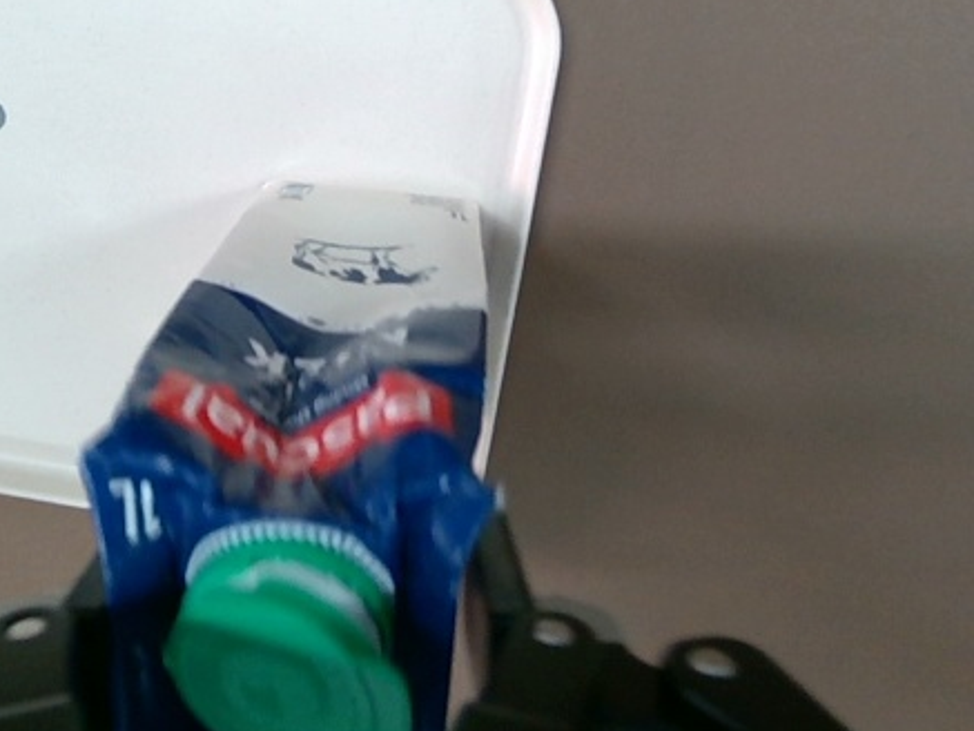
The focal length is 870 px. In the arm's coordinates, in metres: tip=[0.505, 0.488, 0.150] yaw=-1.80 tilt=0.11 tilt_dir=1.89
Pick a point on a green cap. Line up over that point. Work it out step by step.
Green cap: pixel (275, 660)
Going straight down, the gripper lands at: (383, 332)
Error right in the image ≈ 0.004 m
Error up in the image ≈ 0.019 m, after correcting for the viewing angle (in raw pixels, the point is below the landing spot)
Image right, in the arm's axes = (cos(yaw), sin(yaw)) = (cos(-1.80), sin(-1.80)) = (-0.227, -0.974)
Image up, in the arm's axes = (-sin(yaw), cos(yaw)) = (0.974, -0.227)
Move = error right · image right + error up · image up = 0.004 · (-0.227, -0.974) + 0.019 · (0.974, -0.227) = (0.018, -0.008) m
Goal = tip + move = (0.505, 0.488) + (0.018, -0.008) = (0.523, 0.480) m
Length of the move = √(0.018² + (-0.008)²) = 0.01970 m
Already lined up (within 0.02 m)? 0.01970 < 0.02, so yes
